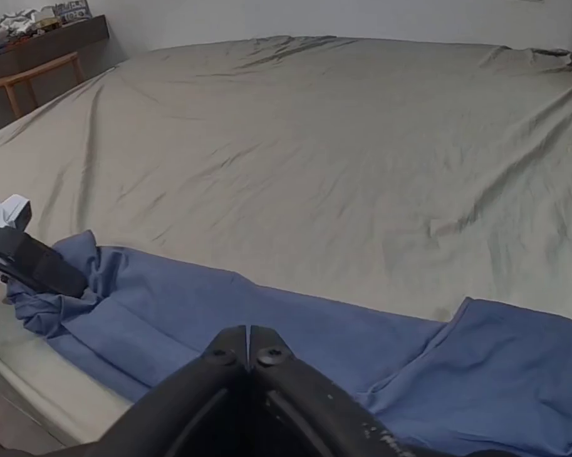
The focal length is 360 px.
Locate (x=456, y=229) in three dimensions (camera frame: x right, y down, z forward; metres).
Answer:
(0.203, 0.006, 0.397)

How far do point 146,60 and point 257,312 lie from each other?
4.706ft

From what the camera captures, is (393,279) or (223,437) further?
(393,279)

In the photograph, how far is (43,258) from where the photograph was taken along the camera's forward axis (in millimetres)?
326

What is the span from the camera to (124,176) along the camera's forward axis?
55.9 centimetres

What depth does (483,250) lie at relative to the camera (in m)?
0.366

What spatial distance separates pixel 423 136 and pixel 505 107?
0.271 metres

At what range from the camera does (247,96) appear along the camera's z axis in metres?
0.816

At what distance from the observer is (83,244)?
378mm

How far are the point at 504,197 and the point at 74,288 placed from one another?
543mm

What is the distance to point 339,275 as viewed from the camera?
36.5 cm

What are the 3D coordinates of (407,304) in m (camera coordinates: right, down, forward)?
(0.116, 0.075, 0.327)

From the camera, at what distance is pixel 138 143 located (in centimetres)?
66.2

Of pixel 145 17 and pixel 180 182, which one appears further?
pixel 145 17

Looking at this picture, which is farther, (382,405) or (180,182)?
(180,182)

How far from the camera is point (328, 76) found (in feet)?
2.928

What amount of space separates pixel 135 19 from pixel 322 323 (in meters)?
1.806

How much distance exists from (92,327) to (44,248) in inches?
4.26

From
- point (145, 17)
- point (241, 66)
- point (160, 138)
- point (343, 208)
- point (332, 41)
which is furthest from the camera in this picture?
point (145, 17)

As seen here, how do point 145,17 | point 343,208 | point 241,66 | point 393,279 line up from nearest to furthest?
point 393,279
point 343,208
point 241,66
point 145,17

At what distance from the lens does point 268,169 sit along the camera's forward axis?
53.8cm

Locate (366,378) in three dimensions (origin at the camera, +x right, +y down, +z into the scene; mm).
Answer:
(64, 118, 263)

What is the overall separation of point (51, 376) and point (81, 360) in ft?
0.125
